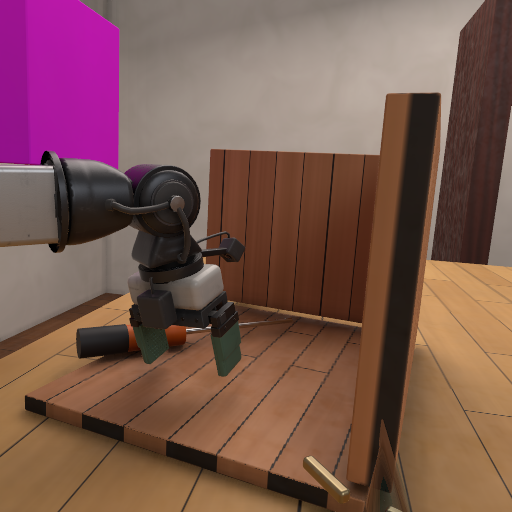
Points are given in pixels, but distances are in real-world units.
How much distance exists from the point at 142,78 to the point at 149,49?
21.2 cm

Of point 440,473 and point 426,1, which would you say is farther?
point 426,1

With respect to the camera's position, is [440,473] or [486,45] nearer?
[440,473]

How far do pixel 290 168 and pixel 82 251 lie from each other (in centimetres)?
286.4

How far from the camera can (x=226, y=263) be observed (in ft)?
2.755

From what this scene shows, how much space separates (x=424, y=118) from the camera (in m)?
0.304

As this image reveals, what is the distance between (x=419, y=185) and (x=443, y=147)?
3.069 metres

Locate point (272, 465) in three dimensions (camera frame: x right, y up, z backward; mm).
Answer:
(14, -180, -385)

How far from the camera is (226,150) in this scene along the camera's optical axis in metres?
0.809

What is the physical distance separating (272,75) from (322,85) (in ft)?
1.193

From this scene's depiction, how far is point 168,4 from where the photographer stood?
3.243 m

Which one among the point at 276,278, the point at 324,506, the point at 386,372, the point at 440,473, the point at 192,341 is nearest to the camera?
the point at 386,372

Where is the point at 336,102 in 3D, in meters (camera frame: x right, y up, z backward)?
(0.564, 1.076, -3.141)

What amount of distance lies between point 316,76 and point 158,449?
10.234 feet

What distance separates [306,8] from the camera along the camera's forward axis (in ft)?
10.108

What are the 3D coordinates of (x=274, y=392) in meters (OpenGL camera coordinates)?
(0.021, -0.158, -0.518)

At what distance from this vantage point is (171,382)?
1.729 ft

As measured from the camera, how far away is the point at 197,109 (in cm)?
332.4

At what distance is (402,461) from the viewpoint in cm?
43.2

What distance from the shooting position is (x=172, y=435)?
42.0 centimetres

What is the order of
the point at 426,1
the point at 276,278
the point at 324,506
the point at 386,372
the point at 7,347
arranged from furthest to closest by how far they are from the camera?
the point at 426,1
the point at 7,347
the point at 276,278
the point at 324,506
the point at 386,372

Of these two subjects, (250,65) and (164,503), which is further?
(250,65)

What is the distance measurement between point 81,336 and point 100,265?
318.1cm
